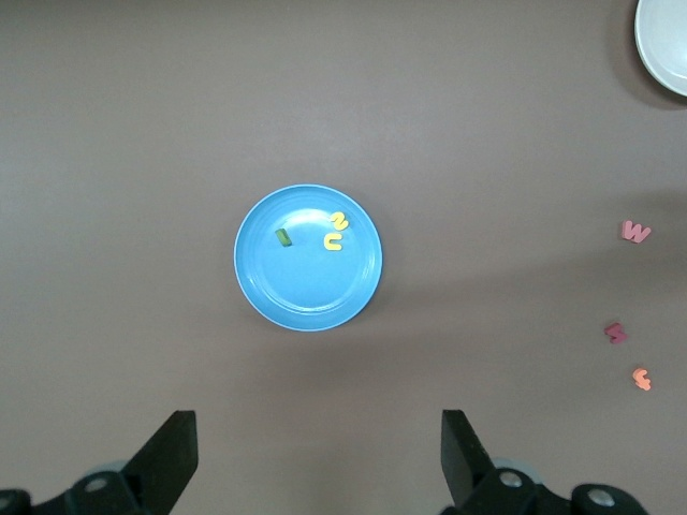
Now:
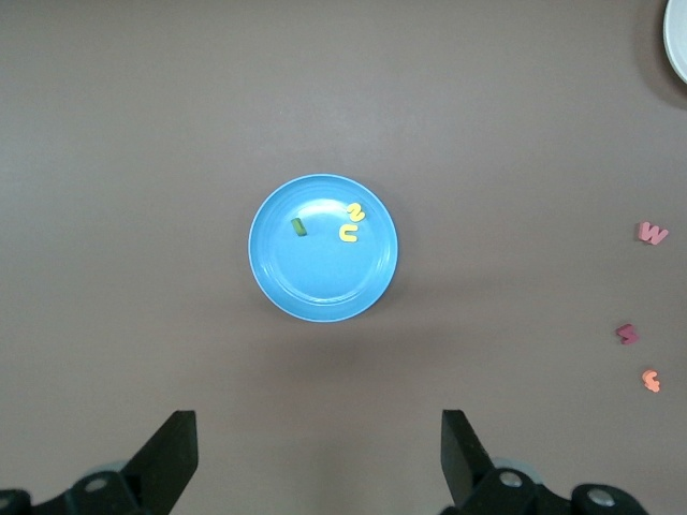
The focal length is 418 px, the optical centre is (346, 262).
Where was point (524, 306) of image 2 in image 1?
[511, 308]
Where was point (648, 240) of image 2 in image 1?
[632, 239]
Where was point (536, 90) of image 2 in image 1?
[513, 94]
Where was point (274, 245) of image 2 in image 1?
[259, 256]
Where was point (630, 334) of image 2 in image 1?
[619, 333]
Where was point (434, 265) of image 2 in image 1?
[419, 271]
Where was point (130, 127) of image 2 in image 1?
[114, 144]
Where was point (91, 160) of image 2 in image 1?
[77, 178]
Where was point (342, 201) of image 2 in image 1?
[326, 210]
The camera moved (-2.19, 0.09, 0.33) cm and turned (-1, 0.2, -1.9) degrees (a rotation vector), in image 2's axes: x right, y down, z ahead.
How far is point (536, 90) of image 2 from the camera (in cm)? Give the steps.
Match in image 1: (513, 94)
Lens distortion: small
Without the rotation = (513, 94) rotated by (1, -0.2, 1.9) degrees = (518, 91)
Disparity in x = 518 - 536 = -18 px
Pixels from centre = 518 - 346 = 172 px
Depth = (focal length * move right - pixels from centre * move ahead) / disparity = (418 * (-2.19) - 172 * 0.33) / (-18) = (-915.42 - 56.76) / (-18) = -972.18 / (-18) = 54.0 cm
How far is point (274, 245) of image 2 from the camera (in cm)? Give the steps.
Match in image 1: (259, 256)
Lens distortion: small
Without the rotation = (259, 256) rotated by (1, -0.2, 1.9) degrees = (258, 246)
Disparity in x = 258 - 274 = -16 px
Pixels from centre = 258 - 346 = -88 px
Depth = (focal length * move right - pixels from centre * move ahead) / disparity = (418 * (-2.19) - (-88) * 0.33) / (-16) = (-915.42 - (-29.04)) / (-16) = -886.38 / (-16) = 55.4 cm
